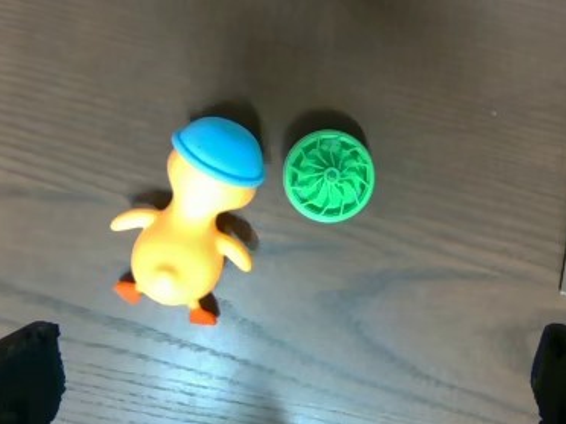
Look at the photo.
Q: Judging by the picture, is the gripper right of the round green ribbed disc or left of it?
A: Left
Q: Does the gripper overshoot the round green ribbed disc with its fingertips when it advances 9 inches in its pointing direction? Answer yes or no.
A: Yes
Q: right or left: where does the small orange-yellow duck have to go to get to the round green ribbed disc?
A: Right
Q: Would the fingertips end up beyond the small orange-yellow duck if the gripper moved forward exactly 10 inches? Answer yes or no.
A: Yes
